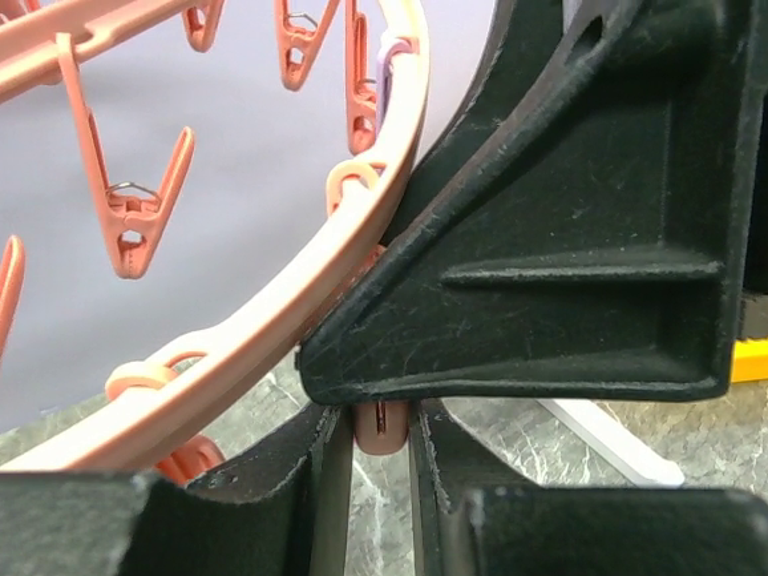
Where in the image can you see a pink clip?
380,423
